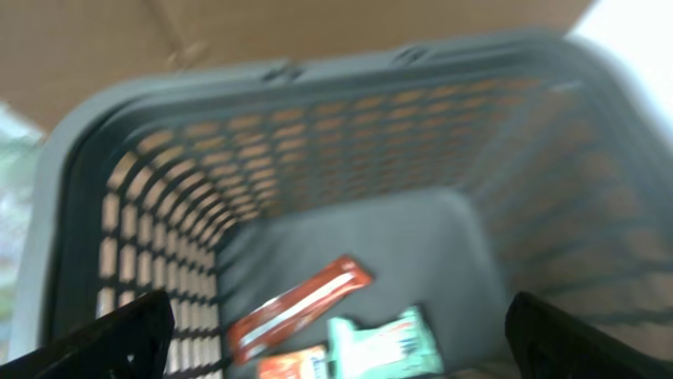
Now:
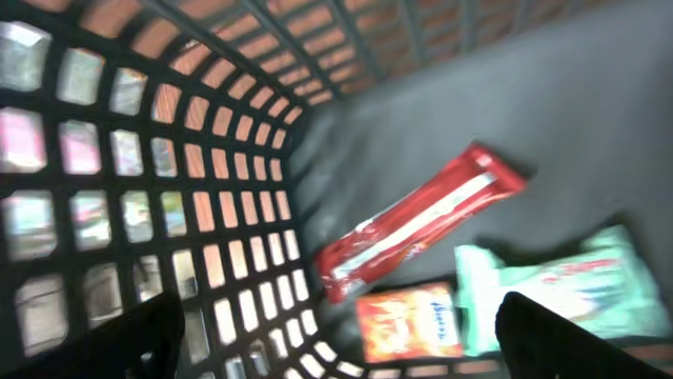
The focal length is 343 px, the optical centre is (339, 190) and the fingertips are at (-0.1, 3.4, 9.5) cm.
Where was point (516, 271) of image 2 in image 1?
[365, 332]
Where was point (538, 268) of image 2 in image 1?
[376, 330]
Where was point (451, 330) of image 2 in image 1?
[324, 376]
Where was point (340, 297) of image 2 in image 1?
[246, 359]
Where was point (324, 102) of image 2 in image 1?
[252, 218]
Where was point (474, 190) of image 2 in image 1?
[343, 281]
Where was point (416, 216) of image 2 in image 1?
[306, 296]
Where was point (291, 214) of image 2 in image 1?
[216, 292]
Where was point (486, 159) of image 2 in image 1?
[350, 264]
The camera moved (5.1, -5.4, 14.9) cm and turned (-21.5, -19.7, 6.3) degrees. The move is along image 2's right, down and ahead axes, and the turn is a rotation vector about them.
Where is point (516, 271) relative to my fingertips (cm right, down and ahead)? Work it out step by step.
Match in image 1: (365, 332)
Lens distortion: small
With the camera's turn undone = (365, 332) rotated by (21.5, 19.7, -6.3) degrees = (495, 191)
Shift in y = 191 − 271 = -80 px
Pixels from centre = 191 − 190 = 1 px
Depth = (focal length × move down − pixels from centre × move ahead) ÷ shift = (343 × (-5.4) − 1 × 14.9) ÷ (-80) = (-1852.2 − 14.9) ÷ (-80) = -1867.1 ÷ (-80) = 23.3 cm
Right of the camera = (x − centre x) × depth ÷ focal length = (516 − 339) × 23.3 ÷ 343 = 12.0 cm
Down from the camera = (y − centre y) × depth ÷ focal length = (271 − 190) × 23.3 ÷ 343 = 5.5 cm
From the fingertips = (right, down, depth) − fingertips = (12.0, 5.5, 23.3) − (-0.1, 3.4, 9.5) = (12.1, 2.1, 13.8) cm
Between the fingers? no
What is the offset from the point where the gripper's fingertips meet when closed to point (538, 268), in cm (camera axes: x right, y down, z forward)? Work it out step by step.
Match in image 1: (376, 330)
Lens distortion: small
With the camera's turn undone = (376, 330) rotated by (21.5, 19.7, -6.3) degrees = (507, 189)
Shift in y = 189 − 268 = -79 px
Pixels from centre = 189 − 190 = -1 px
Depth = (focal length × move down − pixels from centre × move ahead) ÷ shift = (343 × (-5.4) − (-1) × 14.9) ÷ (-79) = (-1852.2 − (-14.9)) ÷ (-79) = -1837.3 ÷ (-79) = 23.3 cm
Right of the camera ≈ 13.7 cm
Down from the camera ≈ 5.4 cm
From the fingertips = (right, down, depth) − fingertips = (13.7, 5.4, 23.3) − (-0.1, 3.4, 9.5) = (13.8, 2.0, 13.8) cm
Between the fingers? no
